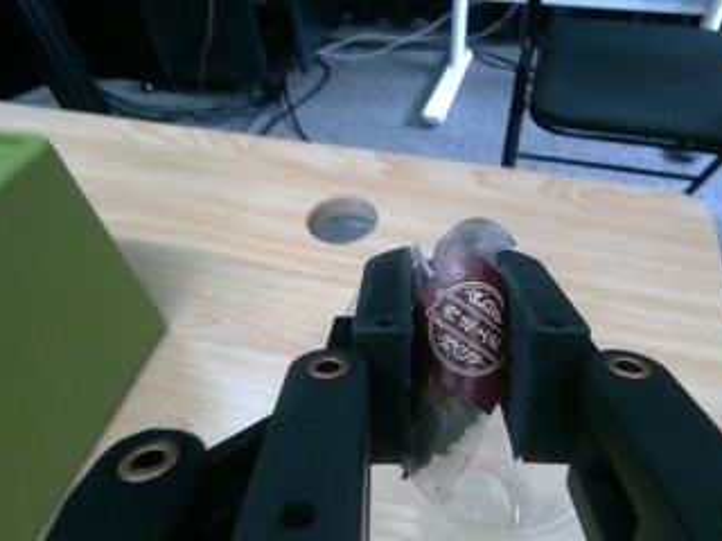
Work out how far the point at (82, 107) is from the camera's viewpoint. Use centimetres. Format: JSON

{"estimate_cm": 145.5}

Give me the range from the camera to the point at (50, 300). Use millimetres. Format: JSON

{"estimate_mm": 216}

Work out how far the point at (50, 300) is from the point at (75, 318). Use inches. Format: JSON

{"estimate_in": 0.7}

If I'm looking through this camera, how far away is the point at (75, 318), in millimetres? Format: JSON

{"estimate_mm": 230}

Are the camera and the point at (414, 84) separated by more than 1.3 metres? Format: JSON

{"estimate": true}

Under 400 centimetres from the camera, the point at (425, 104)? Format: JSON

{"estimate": true}

